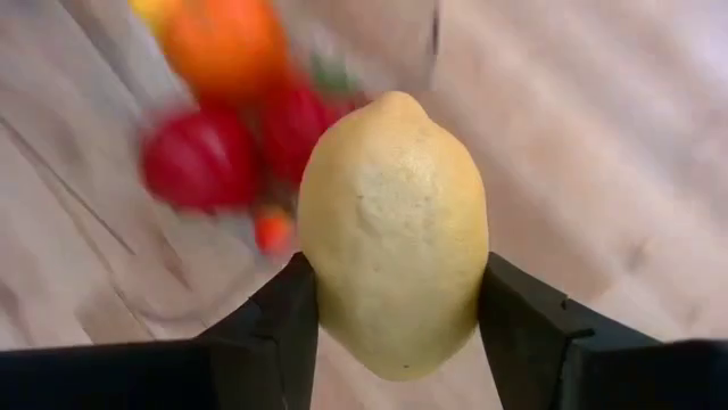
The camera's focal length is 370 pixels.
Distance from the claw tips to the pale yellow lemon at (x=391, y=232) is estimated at 28mm.
